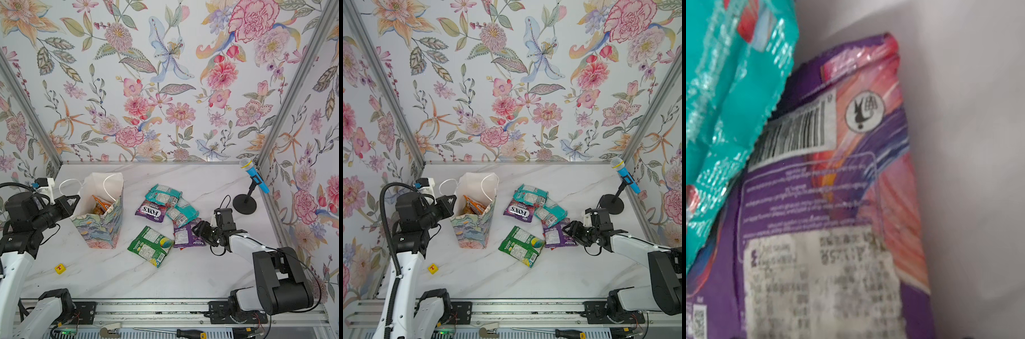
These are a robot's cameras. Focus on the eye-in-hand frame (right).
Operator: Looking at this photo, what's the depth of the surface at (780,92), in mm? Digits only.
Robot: 96
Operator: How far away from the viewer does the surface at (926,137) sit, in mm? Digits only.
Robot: 101
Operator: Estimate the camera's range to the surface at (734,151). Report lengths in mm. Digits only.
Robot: 103
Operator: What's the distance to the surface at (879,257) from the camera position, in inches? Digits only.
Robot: 3
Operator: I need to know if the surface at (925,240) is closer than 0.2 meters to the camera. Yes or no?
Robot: Yes.
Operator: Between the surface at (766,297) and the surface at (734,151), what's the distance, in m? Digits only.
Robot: 0.04
